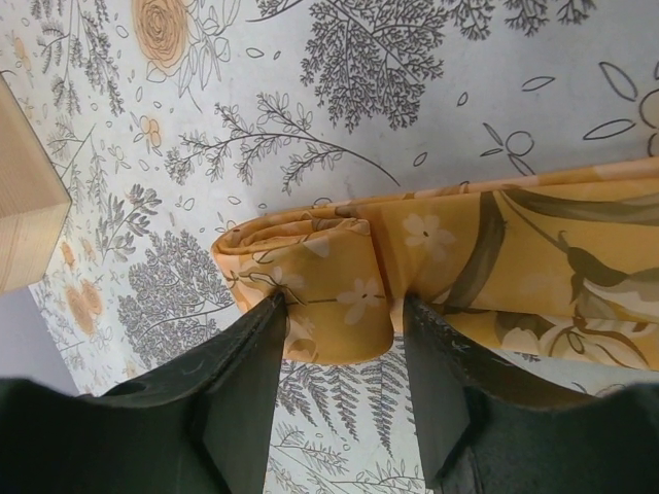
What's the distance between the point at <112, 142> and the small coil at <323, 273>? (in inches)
about 6.9 inches
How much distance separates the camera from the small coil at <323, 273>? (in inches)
about 5.4 inches
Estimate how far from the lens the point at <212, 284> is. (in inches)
about 9.1 inches
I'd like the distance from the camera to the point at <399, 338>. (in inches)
about 6.3 inches
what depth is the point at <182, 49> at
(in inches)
about 7.3 inches
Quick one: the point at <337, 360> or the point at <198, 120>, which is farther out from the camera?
the point at <198, 120>
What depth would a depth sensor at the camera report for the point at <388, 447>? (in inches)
about 7.3 inches
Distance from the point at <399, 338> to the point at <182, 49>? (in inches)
about 5.7 inches
